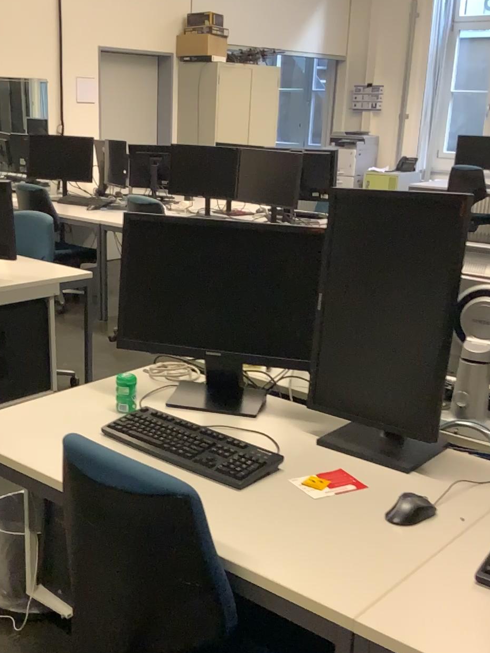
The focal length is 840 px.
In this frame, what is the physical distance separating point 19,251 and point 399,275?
9.08 feet

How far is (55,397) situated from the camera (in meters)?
2.29

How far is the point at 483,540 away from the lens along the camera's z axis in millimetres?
1656

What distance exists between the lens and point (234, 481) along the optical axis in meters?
1.83

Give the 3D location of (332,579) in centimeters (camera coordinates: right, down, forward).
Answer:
(16, 45, 149)

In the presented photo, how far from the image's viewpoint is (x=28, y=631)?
240cm

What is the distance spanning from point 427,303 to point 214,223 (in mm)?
615

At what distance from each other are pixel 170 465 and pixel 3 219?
2.58 meters

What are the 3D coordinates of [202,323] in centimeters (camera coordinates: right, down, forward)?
(-11, -1, 226)

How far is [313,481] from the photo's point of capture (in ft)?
6.11

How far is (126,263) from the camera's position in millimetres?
2295

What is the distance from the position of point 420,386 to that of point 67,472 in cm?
87

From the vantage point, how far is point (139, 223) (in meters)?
2.29

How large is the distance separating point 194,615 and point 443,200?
1066 mm

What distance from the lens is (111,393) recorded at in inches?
91.0

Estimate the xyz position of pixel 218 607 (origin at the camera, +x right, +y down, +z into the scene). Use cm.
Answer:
(-5, 49, 144)

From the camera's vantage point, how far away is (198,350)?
2.27 meters
